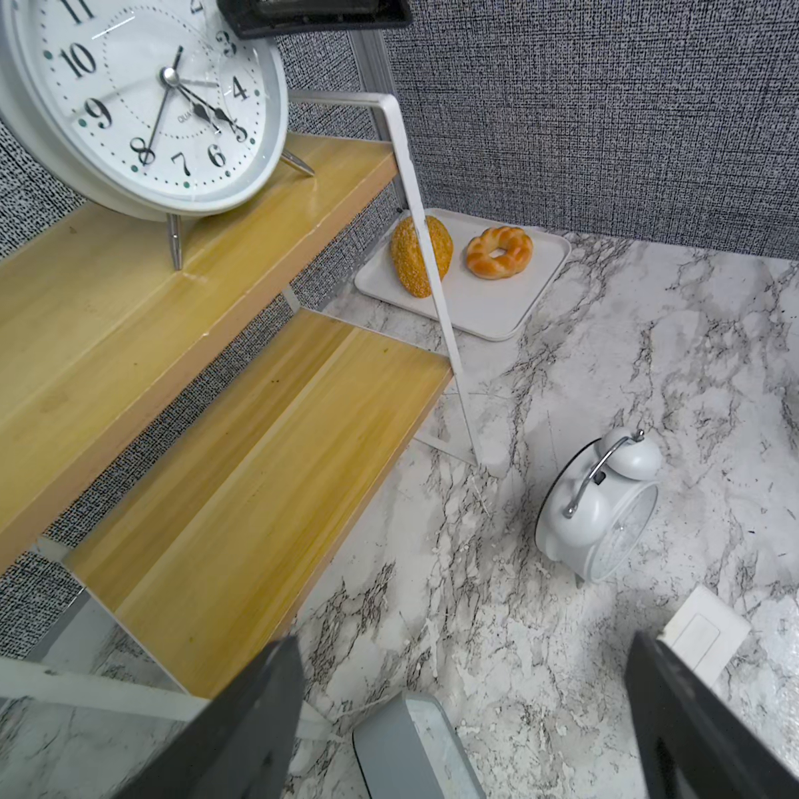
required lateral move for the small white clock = left
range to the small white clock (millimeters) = 186
